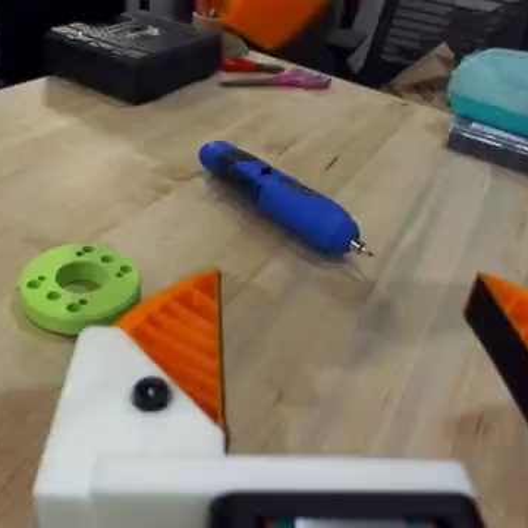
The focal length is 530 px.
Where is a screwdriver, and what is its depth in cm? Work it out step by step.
Pixel: (289, 203)
Edges: (273, 220), (298, 183)
Span in the image = √((298 − 273)² + (220 − 183)²) = 45 px
True span ≈ 4.3 cm
Depth = focal length × true span ÷ span in the image = 530 × 4.3 ÷ 45 = 50.6 cm
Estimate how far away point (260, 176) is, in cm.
53.3
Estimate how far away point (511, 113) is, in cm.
72.9
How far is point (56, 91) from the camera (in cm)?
72.3
